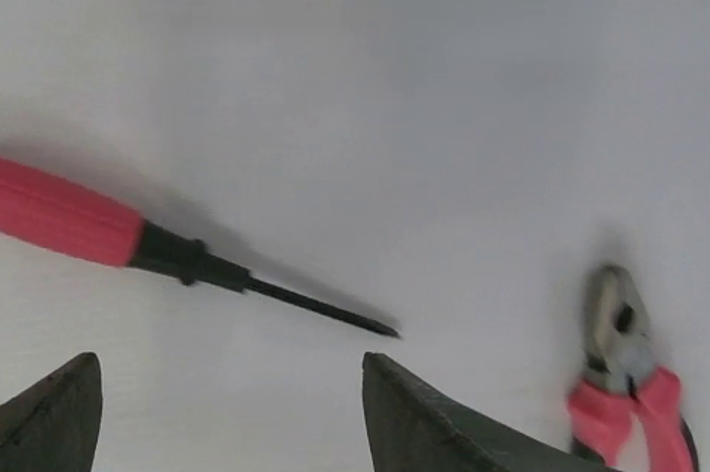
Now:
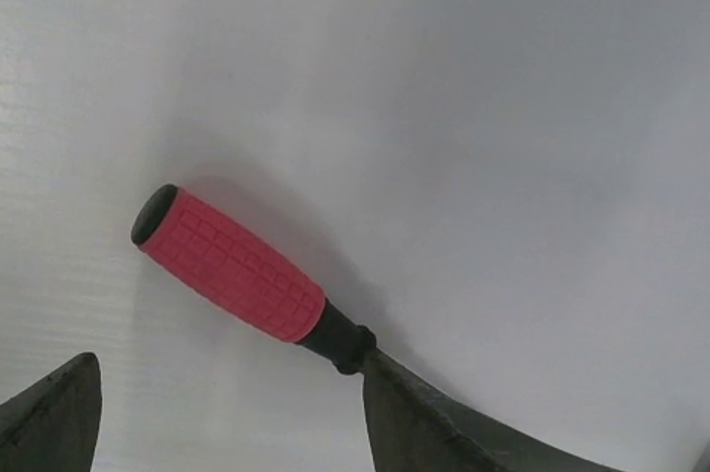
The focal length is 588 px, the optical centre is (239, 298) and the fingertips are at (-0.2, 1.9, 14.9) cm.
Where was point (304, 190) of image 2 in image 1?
[99, 130]
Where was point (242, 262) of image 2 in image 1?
[51, 203]
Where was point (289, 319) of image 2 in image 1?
[110, 245]
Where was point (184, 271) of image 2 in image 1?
out of view
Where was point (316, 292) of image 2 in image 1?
[128, 214]
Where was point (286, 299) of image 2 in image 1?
[103, 228]
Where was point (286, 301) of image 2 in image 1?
[103, 229]
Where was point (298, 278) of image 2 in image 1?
[106, 205]
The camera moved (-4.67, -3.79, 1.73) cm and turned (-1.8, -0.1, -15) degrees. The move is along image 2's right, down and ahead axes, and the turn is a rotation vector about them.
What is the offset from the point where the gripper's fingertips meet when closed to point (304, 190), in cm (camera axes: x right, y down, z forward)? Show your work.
In image 1: (99, 130)
Lens distortion: small
Corrected for the turn = (99, 130) rotated by (1.8, 0.1, 15) degrees = (150, 79)
Parallax in x = 150 - 304 = -154 px
Pixels from centre = 150 - 239 = -89 px
Depth = (focal length · move right - pixels from centre · move ahead) / parallax = (588 · (-4.67) - (-89) · 1.73) / (-154) = (-2745.96 - (-153.97)) / (-154) = -2591.99 / (-154) = 16.8 cm
Right of the camera = (x - centre x) · depth / focal length = (304 - 239) · 16.8 / 588 = 1.9 cm
Down from the camera = (y - centre y) · depth / focal length = (190 - 298) · 16.8 / 588 = -3.1 cm
Offset = (right, down, depth) - fingertips = (1.9, -3.1, 16.8) - (-0.2, 1.9, 14.9) = (2.1, -5.0, 1.9) cm
Would closing now pinch that exact spot? no
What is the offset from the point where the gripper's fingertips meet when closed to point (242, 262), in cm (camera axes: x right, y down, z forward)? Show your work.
In image 1: (51, 203)
Lens distortion: small
Corrected for the turn = (51, 203) rotated by (1.8, 0.1, 15) degrees = (84, 138)
Parallax in x = 84 - 242 = -158 px
Pixels from centre = 84 - 239 = -155 px
Depth = (focal length · move right - pixels from centre · move ahead) / parallax = (588 · (-4.67) - (-155) · 1.73) / (-158) = (-2745.96 - (-268.15)) / (-158) = -2477.81 / (-158) = 15.7 cm
Right of the camera = (x - centre x) · depth / focal length = (242 - 239) · 15.7 / 588 = 0.1 cm
Down from the camera = (y - centre y) · depth / focal length = (262 - 298) · 15.7 / 588 = -1.0 cm
Offset = (right, down, depth) - fingertips = (0.1, -1.0, 15.7) - (-0.2, 1.9, 14.9) = (0.3, -2.9, 0.8) cm
Would closing now pinch that exact spot? no
